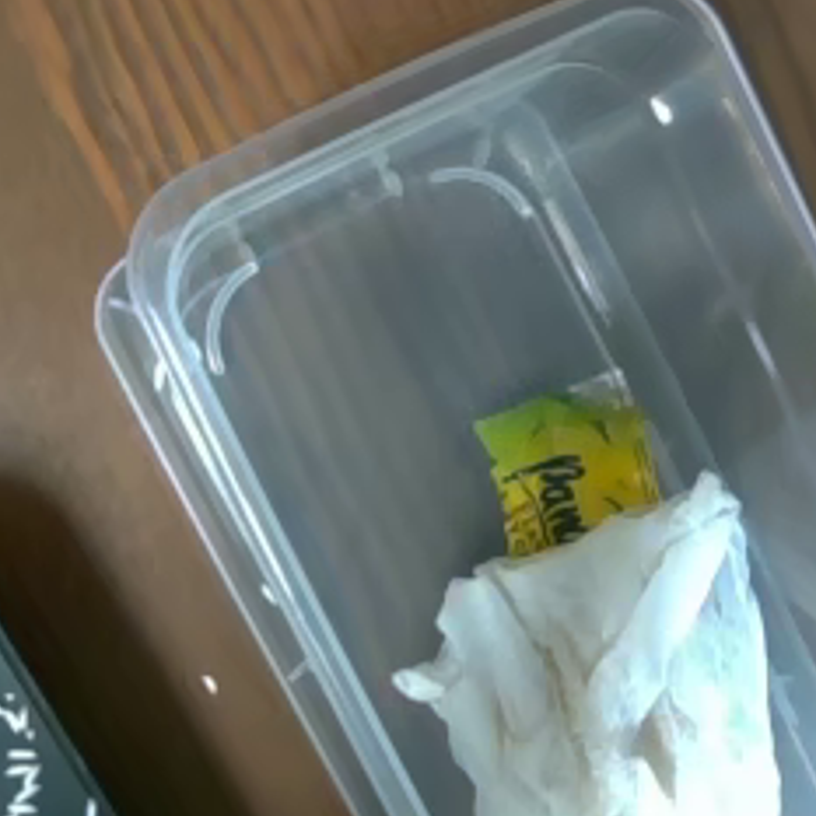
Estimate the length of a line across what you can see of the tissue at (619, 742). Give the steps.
Physical size ≈ 8.7 cm
Opposite edges: (476, 800), (766, 684)
Apparent size = sqrt((766 - 476)^2 + (800 - 684)^2) = 312 px
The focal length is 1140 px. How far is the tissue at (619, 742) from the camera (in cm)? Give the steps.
Depth = focal length * physical size / apparent size = 1140 * 8.7 / 312 = 31.8 cm
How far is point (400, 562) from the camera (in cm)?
32.3
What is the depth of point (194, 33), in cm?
31.4
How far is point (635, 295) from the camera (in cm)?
33.5
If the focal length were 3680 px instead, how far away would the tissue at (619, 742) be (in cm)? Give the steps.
Depth = focal length * physical size / apparent size = 3680 * 8.7 / 312 = 102.6 cm
